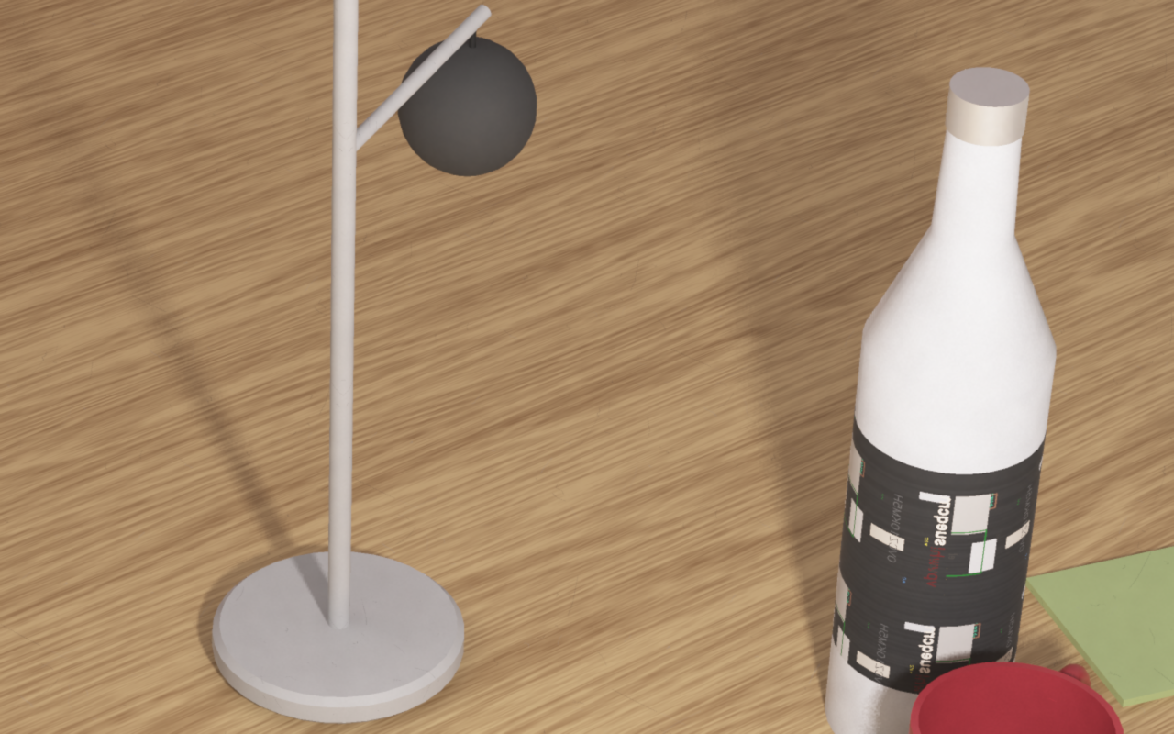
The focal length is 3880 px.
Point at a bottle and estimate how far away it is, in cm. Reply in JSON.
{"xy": [945, 434], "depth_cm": 149.5}
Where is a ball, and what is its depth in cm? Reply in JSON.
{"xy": [470, 110], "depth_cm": 154.5}
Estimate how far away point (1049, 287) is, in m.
1.90
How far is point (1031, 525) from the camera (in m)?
1.55
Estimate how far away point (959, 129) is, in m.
1.45
